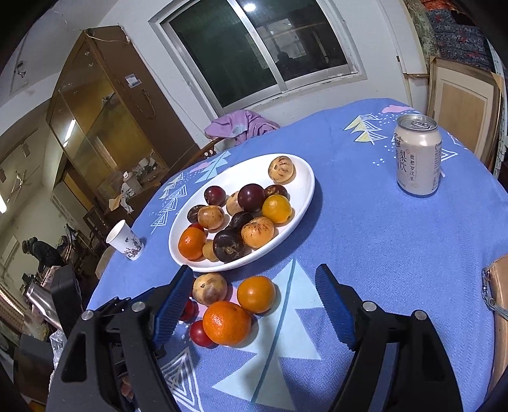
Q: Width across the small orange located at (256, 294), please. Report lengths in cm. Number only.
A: 3.8
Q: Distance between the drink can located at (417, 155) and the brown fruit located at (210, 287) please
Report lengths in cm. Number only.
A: 27.7
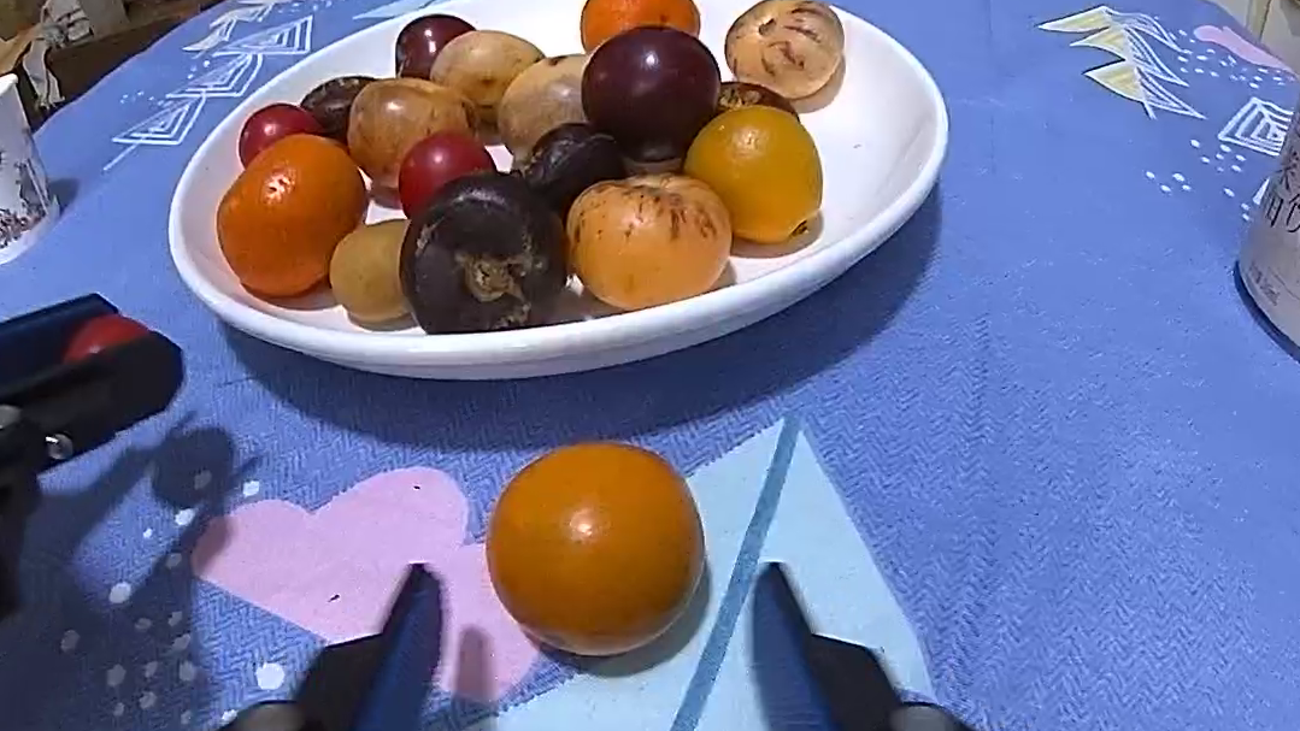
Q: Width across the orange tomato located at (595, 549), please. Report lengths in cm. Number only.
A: 3.8
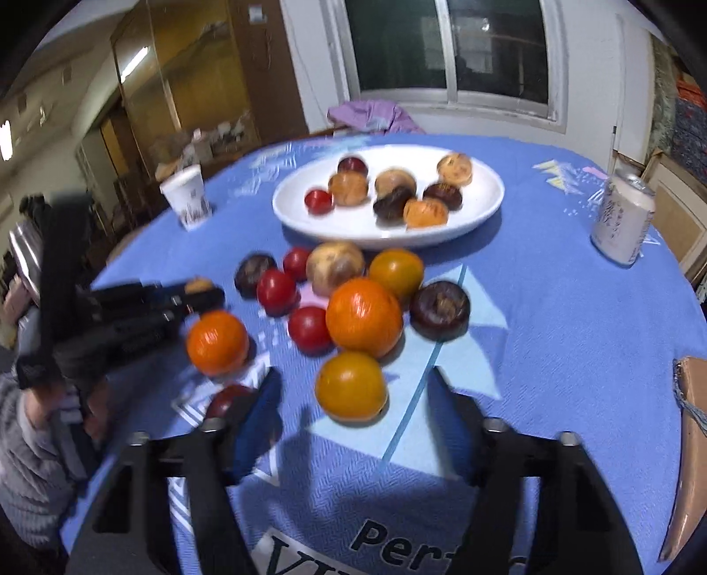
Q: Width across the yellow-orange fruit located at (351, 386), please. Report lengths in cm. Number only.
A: 3.6
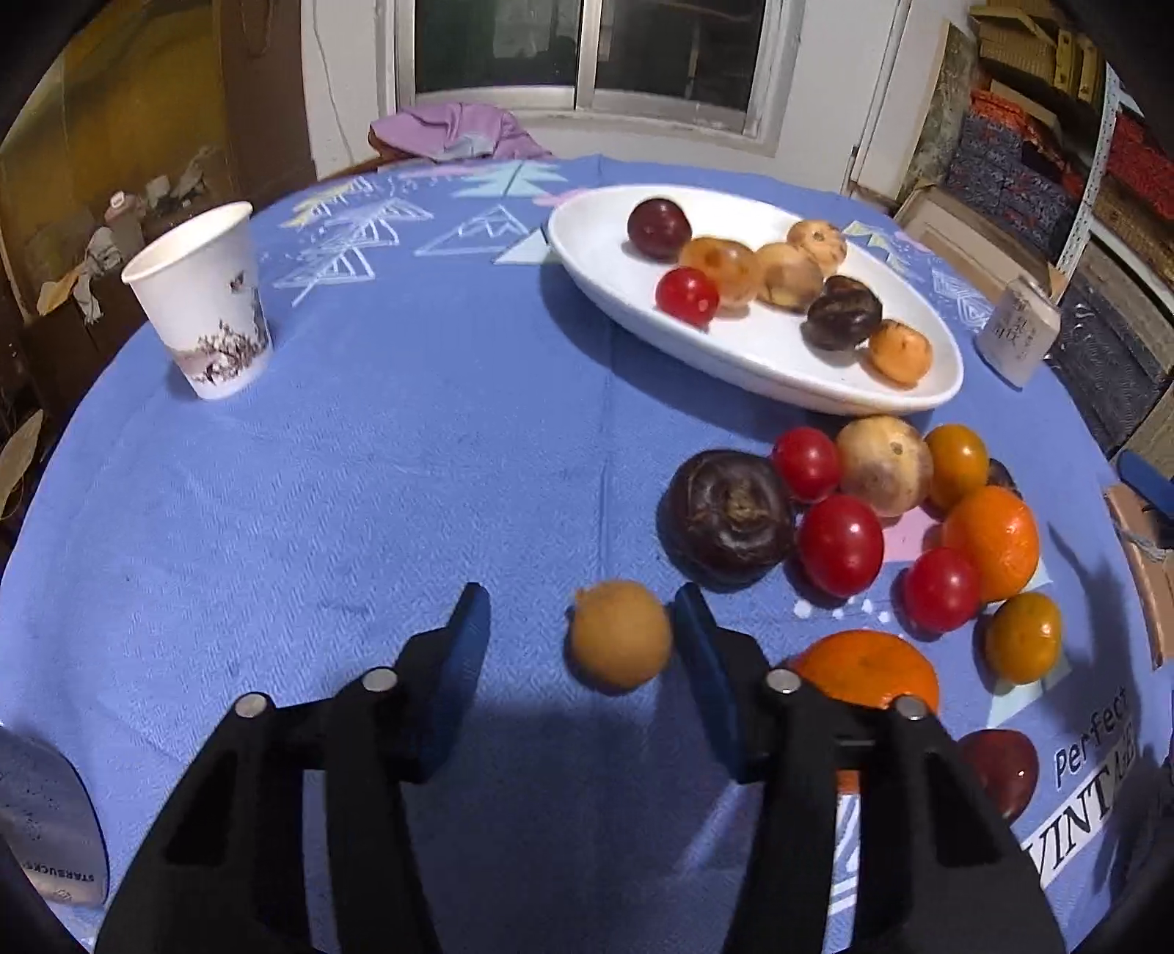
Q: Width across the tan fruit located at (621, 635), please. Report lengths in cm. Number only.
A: 2.6
